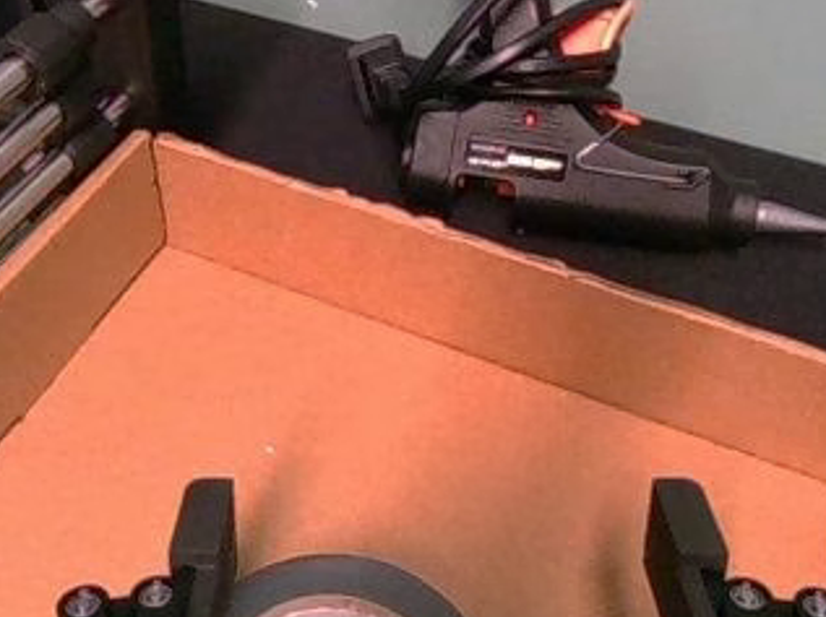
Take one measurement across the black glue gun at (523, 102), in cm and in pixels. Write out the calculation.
Physical size ≈ 8.1 cm
Opposite edges: (405, 191), (630, 22)
Size in pixels = √((630 - 405)² + (191 - 22)²) = 281 px
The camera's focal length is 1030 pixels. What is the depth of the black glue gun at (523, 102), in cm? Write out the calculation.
Distance from the camera = focal length · physical size / size in pixels = 1030 · 8.1 / 281 = 29.7 cm
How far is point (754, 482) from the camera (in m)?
0.244
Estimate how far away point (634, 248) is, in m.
0.301
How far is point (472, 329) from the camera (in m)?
0.261
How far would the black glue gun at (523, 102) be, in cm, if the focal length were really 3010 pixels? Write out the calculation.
Distance from the camera = focal length · physical size / size in pixels = 3010 · 8.1 / 281 = 86.8 cm
